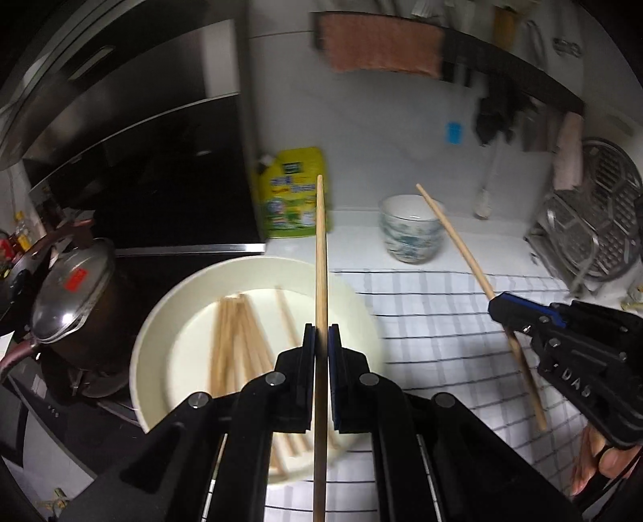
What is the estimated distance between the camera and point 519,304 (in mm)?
124

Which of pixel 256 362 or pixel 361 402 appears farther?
pixel 256 362

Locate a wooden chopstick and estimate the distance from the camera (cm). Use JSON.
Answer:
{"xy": [320, 249], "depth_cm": 15.1}

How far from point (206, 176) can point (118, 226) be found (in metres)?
0.310

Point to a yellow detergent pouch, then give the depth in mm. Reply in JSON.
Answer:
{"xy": [295, 193], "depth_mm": 457}

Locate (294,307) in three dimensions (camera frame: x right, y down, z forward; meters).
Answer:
(-0.037, 0.053, 0.341)

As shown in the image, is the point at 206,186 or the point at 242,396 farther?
the point at 206,186

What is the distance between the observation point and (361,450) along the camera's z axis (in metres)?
0.220

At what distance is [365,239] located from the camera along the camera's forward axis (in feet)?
1.609

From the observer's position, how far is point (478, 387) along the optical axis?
0.847ft

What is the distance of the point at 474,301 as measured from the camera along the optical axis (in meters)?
0.362

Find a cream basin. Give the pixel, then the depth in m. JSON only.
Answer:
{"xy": [161, 321], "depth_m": 0.272}

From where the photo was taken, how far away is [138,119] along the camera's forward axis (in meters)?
0.279

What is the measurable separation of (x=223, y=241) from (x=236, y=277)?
16.5 centimetres

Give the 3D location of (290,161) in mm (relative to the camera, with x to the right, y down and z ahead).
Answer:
(-58, -203, 431)

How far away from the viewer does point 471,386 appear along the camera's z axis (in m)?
0.261

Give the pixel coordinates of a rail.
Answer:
(519, 66)

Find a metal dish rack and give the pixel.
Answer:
[595,237]

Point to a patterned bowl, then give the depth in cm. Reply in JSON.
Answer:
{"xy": [410, 231], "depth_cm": 36.7}

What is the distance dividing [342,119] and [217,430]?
17.91 inches

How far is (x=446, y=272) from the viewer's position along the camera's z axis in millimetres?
385

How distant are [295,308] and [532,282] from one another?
1.471 feet

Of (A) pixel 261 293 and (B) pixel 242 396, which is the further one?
(A) pixel 261 293
